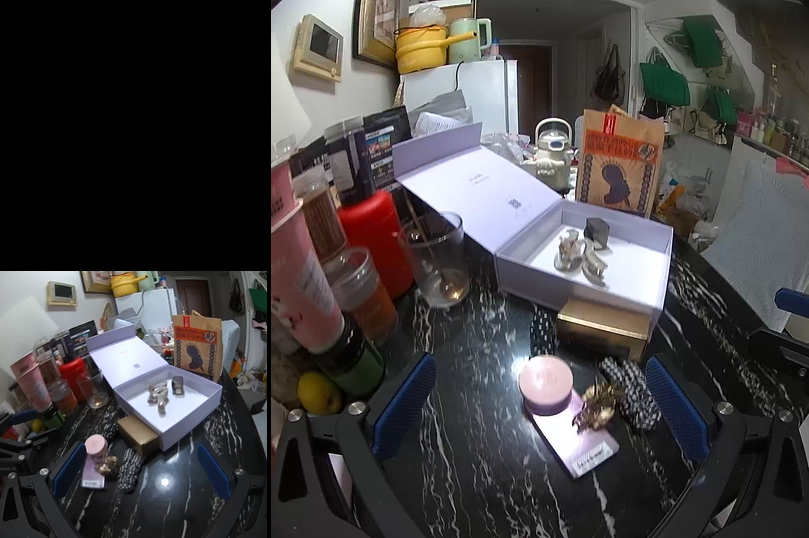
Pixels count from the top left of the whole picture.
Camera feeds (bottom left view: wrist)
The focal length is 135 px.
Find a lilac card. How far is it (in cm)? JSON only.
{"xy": [91, 476], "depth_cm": 22.5}
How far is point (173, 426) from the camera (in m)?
0.25
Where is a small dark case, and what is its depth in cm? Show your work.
Position in the image: (177, 385)
Edge pixels: (176, 375), (178, 395)
Size in the image = √((178 − 176)² + (395 − 375)²) = 20 px
Physical size ≈ 6.2 cm
Distance = focal length × physical size ÷ size in the image = 135 × 6.2 ÷ 20 = 41.9 cm
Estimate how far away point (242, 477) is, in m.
0.06
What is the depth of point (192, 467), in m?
0.23
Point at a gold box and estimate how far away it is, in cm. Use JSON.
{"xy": [138, 435], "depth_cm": 26.3}
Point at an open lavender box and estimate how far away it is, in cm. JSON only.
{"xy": [192, 422], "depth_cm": 28.4}
